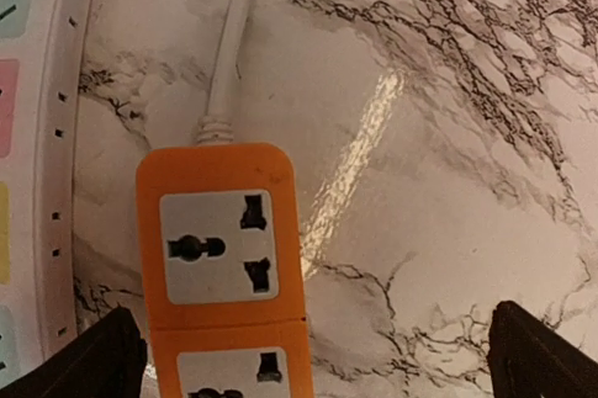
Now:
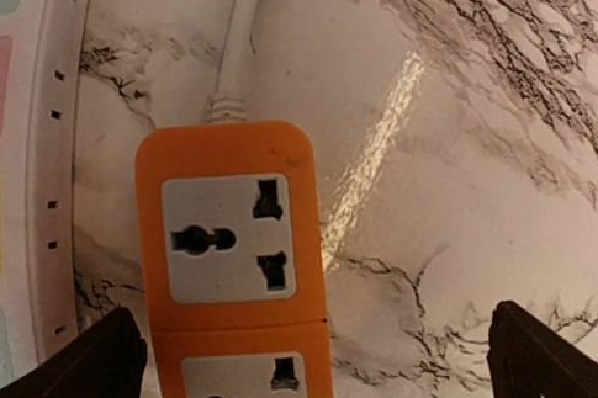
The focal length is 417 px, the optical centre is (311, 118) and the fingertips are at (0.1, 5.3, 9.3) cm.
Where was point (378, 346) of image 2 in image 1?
[352, 344]
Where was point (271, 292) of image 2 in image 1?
[257, 294]
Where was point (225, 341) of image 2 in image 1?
[216, 338]
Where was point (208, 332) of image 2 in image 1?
[201, 329]
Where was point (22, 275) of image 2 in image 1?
[30, 280]
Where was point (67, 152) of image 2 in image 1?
[68, 167]
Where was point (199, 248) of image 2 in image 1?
[192, 255]
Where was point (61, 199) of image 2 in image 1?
[63, 210]
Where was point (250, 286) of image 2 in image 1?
[238, 289]
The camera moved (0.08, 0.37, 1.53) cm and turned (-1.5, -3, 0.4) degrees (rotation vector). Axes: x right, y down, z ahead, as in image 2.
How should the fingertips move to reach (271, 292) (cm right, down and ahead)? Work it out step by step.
Match in image 1: (257, 294)
Lens distortion: too large to triangulate
Depth by eye ≈ 10.1 cm
Right of the camera ≈ -1.0 cm
Down from the camera ≈ 4.5 cm
From the fingertips = (right, down, depth) − fingertips = (-1.0, 4.5, 10.1) − (0.1, 5.3, 9.3) = (-1.1, -0.8, 0.8) cm
Is that point where the fingertips would close? maybe
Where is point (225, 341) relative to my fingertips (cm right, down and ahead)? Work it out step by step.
Match in image 1: (216, 338)
Lens distortion: too large to triangulate
Depth by eye ≈ 9.7 cm
Right of the camera ≈ -2.2 cm
Down from the camera ≈ 5.8 cm
From the fingertips = (right, down, depth) − fingertips = (-2.2, 5.8, 9.7) − (0.1, 5.3, 9.3) = (-2.3, 0.5, 0.4) cm
Is that point where the fingertips would close? maybe
